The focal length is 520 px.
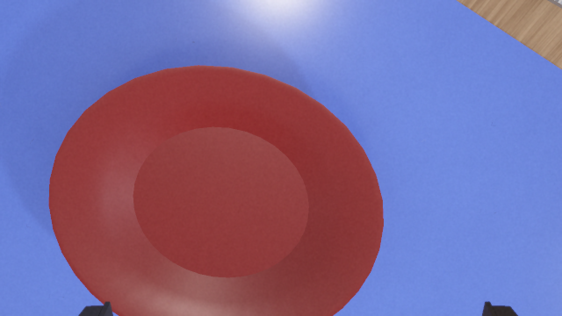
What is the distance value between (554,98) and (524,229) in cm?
7.0

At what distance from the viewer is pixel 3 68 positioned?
23.3cm

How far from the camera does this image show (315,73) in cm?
22.9

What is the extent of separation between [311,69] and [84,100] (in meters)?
0.104

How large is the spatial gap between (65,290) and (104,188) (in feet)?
0.266

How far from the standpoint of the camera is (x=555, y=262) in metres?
0.270

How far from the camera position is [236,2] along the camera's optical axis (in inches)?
8.54

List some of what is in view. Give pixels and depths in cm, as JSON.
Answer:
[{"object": "plate", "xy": [215, 198], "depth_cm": 25.5}]

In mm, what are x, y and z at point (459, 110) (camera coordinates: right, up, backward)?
(81, 22, -235)

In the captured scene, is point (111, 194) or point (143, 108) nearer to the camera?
point (143, 108)

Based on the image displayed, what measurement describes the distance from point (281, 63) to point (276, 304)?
0.126 metres

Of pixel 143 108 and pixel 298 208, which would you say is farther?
pixel 298 208

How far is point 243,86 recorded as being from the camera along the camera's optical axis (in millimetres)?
214

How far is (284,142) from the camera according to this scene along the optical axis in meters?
0.237

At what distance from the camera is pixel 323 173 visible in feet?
0.788

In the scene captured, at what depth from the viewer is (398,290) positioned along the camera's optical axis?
0.282m

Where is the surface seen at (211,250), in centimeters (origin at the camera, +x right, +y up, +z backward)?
(-3.6, -4.8, -26.9)
